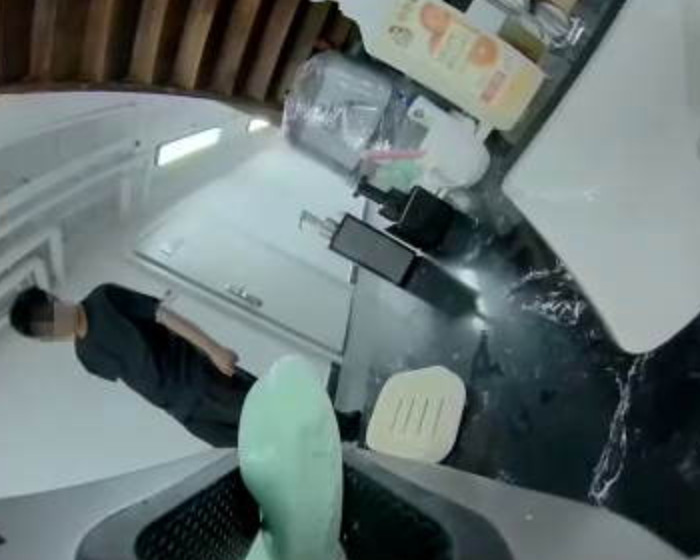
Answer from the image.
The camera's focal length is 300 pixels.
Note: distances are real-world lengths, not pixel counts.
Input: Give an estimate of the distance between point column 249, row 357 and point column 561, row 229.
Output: About 6.8 feet.
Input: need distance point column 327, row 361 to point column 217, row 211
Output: About 6.2 feet.
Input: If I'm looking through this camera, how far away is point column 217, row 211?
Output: About 9.4 feet.
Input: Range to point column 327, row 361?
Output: About 7.7 feet.
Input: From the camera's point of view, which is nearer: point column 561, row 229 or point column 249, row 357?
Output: Point column 561, row 229.
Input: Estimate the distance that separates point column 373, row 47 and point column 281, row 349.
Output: About 6.9 feet.
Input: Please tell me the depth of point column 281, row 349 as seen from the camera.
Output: About 7.2 feet.
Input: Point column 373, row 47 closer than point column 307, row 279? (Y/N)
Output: Y.
